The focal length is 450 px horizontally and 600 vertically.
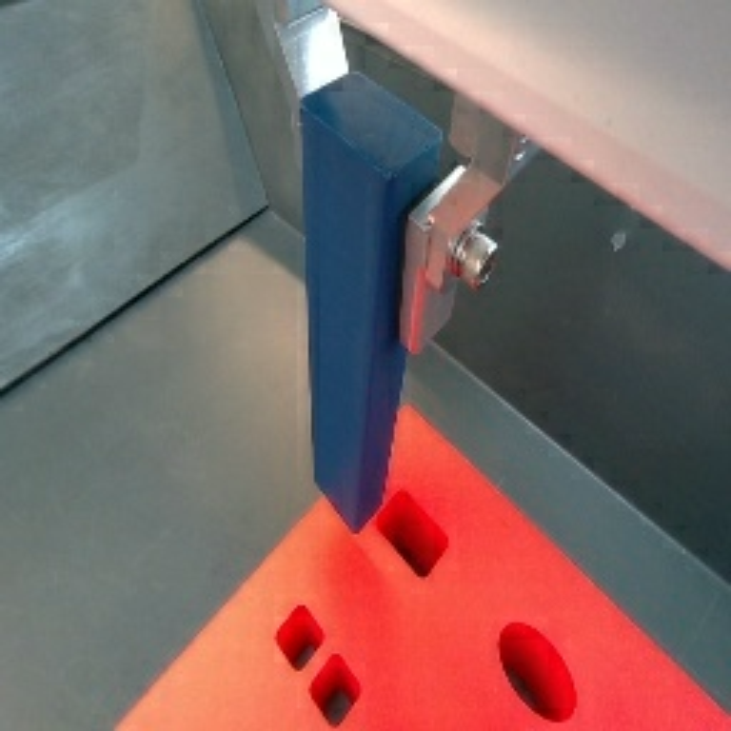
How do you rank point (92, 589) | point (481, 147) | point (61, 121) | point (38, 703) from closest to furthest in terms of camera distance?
point (481, 147) → point (38, 703) → point (92, 589) → point (61, 121)

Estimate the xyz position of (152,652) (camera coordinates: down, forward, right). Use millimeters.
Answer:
(125, 256, -118)

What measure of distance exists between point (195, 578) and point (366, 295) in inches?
8.44

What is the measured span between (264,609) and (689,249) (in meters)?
0.271

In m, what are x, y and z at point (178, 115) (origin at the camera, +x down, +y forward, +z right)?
(-0.183, 0.432, -0.174)

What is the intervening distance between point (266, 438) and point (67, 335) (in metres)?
0.189

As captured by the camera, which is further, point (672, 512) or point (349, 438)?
point (672, 512)

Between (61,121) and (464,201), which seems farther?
(61,121)

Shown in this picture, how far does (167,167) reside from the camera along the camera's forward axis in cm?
42.2

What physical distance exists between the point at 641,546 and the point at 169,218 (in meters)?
0.432

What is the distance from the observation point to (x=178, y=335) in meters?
0.382

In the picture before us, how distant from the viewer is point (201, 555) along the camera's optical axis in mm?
286

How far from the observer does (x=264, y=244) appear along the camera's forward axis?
445 mm

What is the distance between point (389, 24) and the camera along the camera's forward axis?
0.084m

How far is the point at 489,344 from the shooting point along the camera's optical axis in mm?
345

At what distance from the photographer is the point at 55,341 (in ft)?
1.198

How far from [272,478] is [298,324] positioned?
0.116 m

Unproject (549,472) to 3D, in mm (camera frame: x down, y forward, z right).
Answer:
(57, 317, 137)

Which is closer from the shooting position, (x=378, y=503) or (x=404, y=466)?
(x=378, y=503)

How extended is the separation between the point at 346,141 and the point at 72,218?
365mm

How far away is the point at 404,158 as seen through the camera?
0.355ft

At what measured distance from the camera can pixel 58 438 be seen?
1.078 ft

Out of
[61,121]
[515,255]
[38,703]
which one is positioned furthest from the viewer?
[61,121]
